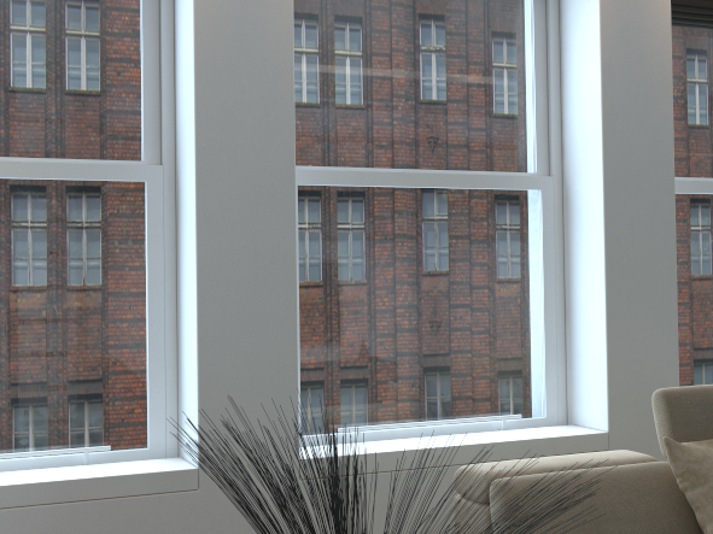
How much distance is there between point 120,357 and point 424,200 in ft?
4.88

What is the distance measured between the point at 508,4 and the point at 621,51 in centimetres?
59

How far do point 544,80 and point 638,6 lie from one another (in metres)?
0.54

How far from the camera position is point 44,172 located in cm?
416

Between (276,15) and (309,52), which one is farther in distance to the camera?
(309,52)

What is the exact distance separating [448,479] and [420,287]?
861 millimetres

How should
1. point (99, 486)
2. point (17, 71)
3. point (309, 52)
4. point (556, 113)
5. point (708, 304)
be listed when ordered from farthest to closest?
1. point (708, 304)
2. point (556, 113)
3. point (309, 52)
4. point (17, 71)
5. point (99, 486)

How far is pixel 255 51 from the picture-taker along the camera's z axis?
13.6ft

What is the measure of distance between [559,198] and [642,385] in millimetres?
951

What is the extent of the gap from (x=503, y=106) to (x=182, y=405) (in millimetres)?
2021

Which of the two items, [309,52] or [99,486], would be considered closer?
[99,486]

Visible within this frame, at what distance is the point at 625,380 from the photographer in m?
4.76

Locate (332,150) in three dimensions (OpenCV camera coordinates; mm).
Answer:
(-104, -510, 4655)

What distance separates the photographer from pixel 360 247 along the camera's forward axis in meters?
4.66

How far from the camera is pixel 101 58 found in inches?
169

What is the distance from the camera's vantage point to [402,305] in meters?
4.73

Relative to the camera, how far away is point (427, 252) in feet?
15.7

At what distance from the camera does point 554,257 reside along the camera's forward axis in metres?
5.02

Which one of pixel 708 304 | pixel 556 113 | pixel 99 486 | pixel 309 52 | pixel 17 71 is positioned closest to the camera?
pixel 99 486

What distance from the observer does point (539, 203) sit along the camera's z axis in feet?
16.4

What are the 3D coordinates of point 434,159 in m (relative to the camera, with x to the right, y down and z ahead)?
(0.36, -0.49, 4.84)

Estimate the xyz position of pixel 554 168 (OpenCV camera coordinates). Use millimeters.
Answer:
(937, -469, 5029)

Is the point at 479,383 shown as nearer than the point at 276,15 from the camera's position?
No
